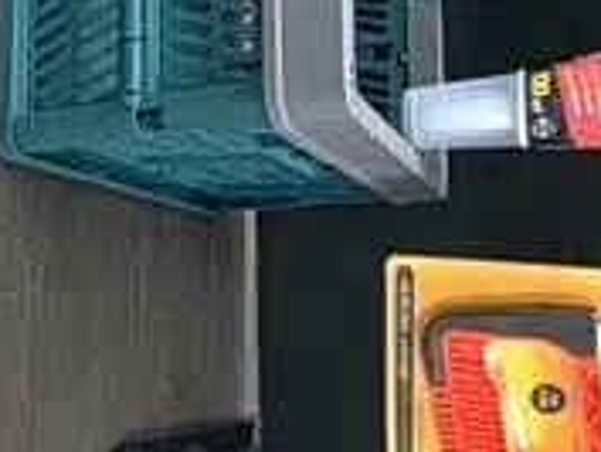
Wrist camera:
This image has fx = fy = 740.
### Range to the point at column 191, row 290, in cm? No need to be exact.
46 centimetres

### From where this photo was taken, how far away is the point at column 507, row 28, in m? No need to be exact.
0.46 metres

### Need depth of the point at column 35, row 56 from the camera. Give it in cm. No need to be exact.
31 centimetres

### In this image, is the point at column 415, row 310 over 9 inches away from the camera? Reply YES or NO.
YES

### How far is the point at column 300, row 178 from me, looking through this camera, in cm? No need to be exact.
38 centimetres

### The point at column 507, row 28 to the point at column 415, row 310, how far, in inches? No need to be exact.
9 inches

